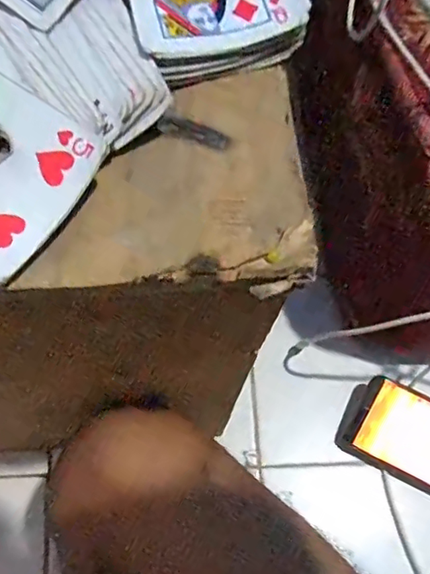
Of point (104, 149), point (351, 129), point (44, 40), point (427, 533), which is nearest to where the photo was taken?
point (104, 149)

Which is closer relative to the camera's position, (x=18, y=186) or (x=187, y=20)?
(x=18, y=186)

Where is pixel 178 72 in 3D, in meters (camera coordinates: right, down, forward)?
(-0.015, -0.080, 0.218)

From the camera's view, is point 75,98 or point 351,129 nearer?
point 75,98

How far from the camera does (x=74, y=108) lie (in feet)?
0.658

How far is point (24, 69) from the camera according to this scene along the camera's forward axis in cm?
20.9

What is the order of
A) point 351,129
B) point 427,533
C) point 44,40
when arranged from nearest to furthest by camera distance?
point 44,40 < point 351,129 < point 427,533

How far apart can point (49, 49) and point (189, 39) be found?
0.176ft

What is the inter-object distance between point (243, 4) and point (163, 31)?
34 mm

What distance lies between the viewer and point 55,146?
0.193 m

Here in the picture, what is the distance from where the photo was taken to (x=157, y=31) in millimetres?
219

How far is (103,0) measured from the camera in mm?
226

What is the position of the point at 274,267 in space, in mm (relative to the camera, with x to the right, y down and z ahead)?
(21, -5, 190)

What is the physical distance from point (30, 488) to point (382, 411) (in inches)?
13.52

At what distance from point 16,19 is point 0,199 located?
0.076m

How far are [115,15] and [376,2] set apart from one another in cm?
30.3

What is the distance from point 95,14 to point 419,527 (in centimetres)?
47.2

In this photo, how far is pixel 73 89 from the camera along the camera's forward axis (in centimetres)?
20.6

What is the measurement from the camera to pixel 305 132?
41.5cm

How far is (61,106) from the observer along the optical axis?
7.89 inches

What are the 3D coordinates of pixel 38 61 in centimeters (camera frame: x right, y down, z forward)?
(-6.8, -8.2, 21.0)

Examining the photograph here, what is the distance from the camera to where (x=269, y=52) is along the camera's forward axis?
8.86 inches

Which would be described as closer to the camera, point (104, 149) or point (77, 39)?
point (104, 149)
